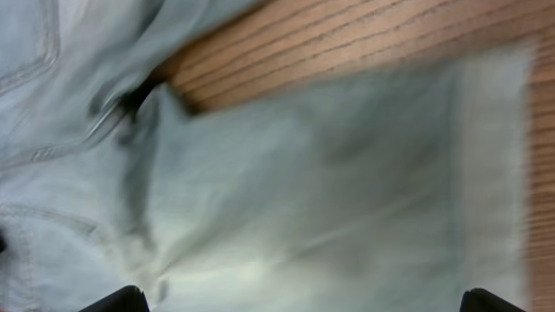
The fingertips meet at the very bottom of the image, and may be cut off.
How far to go forward till I'm level with the denim? Report lengths in centimeters. Digits only.

14.9

aligned with the denim within 3 centimeters? Write 1 for yes and 0 for no.

0

